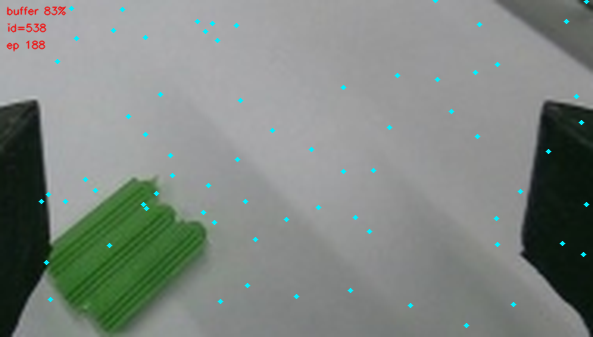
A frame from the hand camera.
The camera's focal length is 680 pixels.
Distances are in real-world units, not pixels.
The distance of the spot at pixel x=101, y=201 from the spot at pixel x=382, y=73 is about 0.064 m.
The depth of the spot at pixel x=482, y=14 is 0.151 m.
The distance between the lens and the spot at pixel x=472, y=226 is 0.131 m.
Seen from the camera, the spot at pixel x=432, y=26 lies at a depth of 0.150 m.
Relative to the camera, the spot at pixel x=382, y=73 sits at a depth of 0.145 m.
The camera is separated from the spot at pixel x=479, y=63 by 0.146 m.
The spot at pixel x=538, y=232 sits 0.097 m from the camera.
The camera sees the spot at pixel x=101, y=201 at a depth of 0.133 m.
